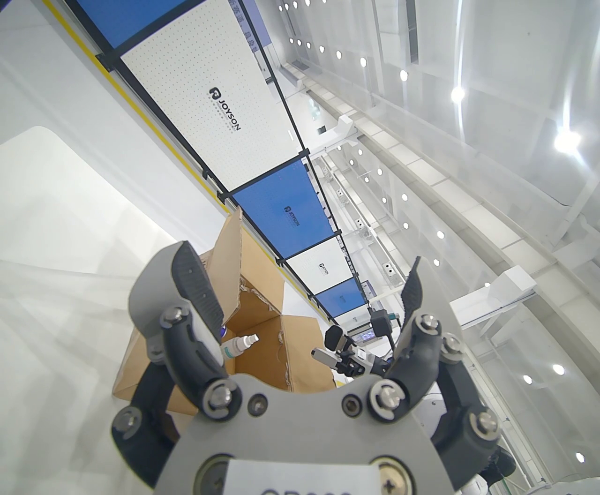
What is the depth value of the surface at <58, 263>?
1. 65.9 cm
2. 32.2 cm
2
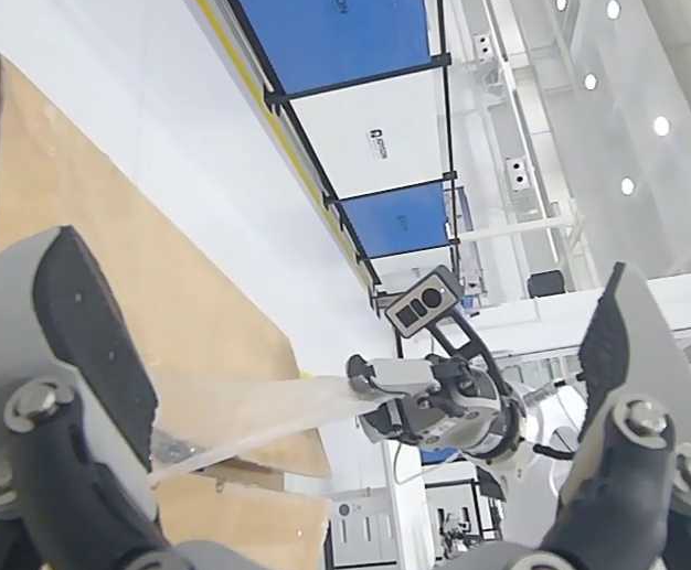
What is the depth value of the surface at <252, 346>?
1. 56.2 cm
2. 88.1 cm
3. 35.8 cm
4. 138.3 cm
3
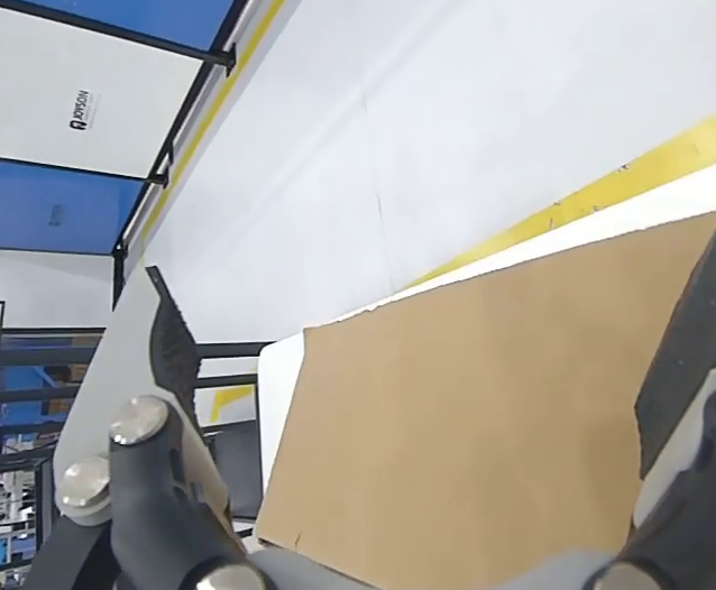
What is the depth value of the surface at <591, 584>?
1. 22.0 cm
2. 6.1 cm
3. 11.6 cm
2
